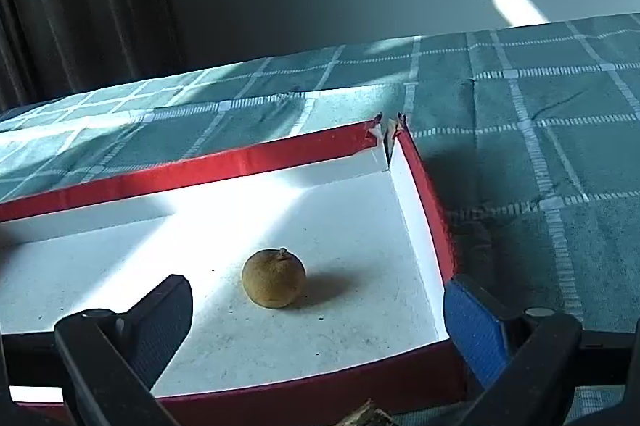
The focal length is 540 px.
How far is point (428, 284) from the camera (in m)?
0.238
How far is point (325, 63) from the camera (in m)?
0.606
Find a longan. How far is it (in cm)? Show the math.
Location: (273, 277)
Endpoints: (240, 279), (306, 279)
Apparent span = 306 - 240 = 66 px
Real span ≈ 3.1 cm
Distance = focal length × real span / apparent span = 540 × 3.1 / 66 = 25.4 cm
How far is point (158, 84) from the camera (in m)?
0.693
